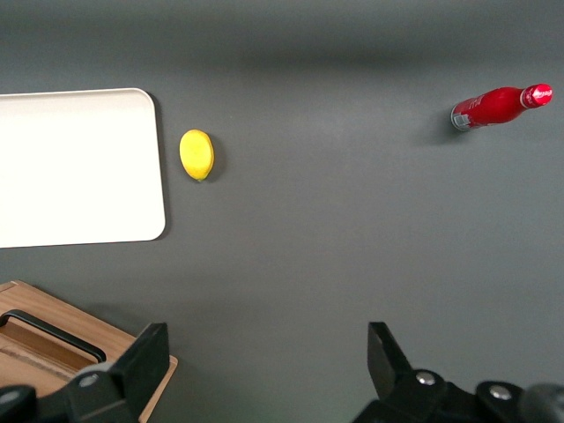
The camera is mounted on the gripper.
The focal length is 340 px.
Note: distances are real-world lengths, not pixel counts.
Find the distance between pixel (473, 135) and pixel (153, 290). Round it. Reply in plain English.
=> In the real scene, pixel (473, 135) and pixel (153, 290) are separated by 66 centimetres, point to point.
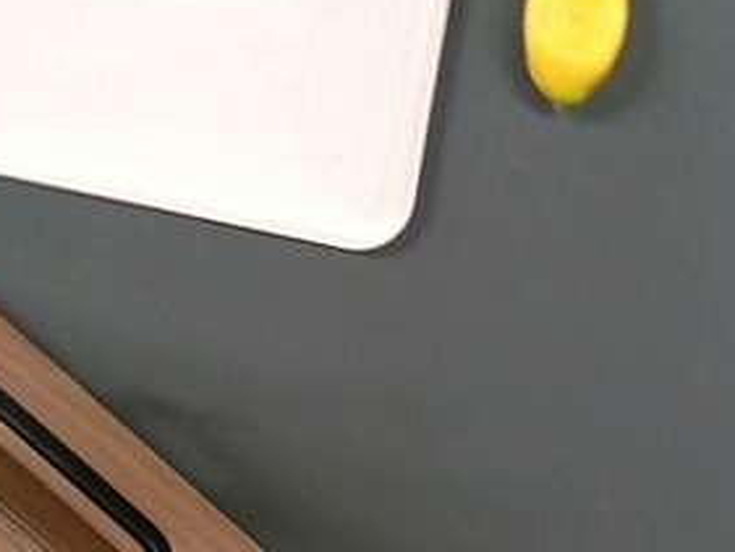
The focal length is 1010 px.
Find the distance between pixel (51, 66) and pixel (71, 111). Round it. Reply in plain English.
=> In the real scene, pixel (51, 66) and pixel (71, 111) are separated by 3 centimetres, point to point.
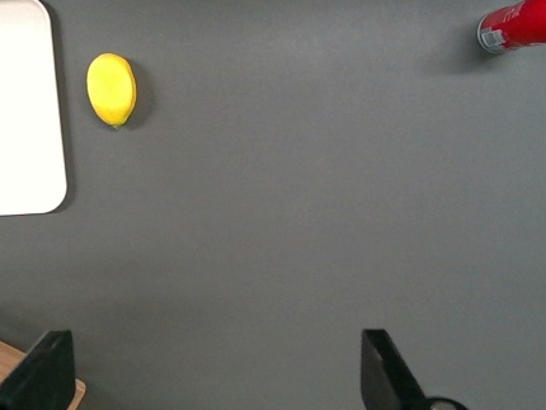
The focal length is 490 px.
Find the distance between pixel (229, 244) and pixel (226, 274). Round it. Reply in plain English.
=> In the real scene, pixel (229, 244) and pixel (226, 274) are separated by 4 centimetres, point to point.
